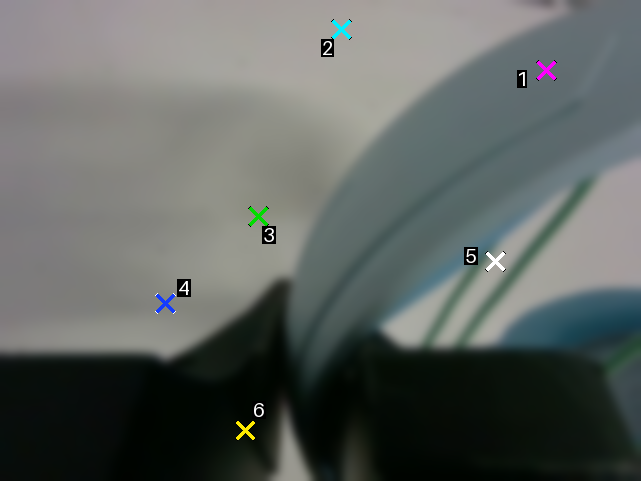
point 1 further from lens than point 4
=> no
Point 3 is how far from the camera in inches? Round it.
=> approx. 12 inches
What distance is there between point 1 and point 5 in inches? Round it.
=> approx. 14 inches
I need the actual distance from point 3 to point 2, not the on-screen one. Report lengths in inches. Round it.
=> approx. 6 inches
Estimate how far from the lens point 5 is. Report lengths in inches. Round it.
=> approx. 15 inches
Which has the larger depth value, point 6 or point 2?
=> point 2
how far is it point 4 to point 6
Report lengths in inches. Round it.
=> approx. 10 inches
